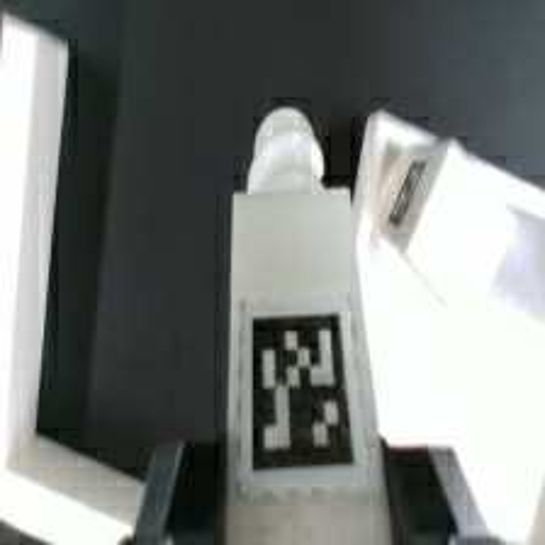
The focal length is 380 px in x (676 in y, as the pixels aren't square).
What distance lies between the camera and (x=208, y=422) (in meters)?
0.255

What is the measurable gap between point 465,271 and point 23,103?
0.230m

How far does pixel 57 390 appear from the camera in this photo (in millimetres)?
257

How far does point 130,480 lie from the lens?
25.6 centimetres

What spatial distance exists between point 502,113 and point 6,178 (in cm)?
28.9

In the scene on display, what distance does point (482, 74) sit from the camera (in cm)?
22.7

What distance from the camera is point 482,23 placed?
0.224 metres

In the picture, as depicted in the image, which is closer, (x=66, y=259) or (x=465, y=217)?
(x=465, y=217)

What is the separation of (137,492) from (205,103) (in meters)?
0.147

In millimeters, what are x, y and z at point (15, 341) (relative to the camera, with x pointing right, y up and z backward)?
(-157, -25, -232)

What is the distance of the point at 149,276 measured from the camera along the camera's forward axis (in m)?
0.246

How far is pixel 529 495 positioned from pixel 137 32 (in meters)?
0.298

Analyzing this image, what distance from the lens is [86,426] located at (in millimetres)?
259

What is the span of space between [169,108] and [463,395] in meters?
0.211

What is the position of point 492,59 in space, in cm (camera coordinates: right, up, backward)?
(12.6, 6.9, -22.5)

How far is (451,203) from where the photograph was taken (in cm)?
14.4

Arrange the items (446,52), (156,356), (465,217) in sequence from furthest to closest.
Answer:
(156,356) > (446,52) > (465,217)

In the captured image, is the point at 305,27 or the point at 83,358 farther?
the point at 83,358

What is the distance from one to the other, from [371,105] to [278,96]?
0.183 ft

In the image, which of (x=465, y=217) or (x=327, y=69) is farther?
(x=327, y=69)

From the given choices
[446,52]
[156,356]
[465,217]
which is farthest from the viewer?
[156,356]

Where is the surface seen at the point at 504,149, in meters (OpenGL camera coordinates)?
(0.136, 0.040, -0.230)

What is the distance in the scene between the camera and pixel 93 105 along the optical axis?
0.781 feet
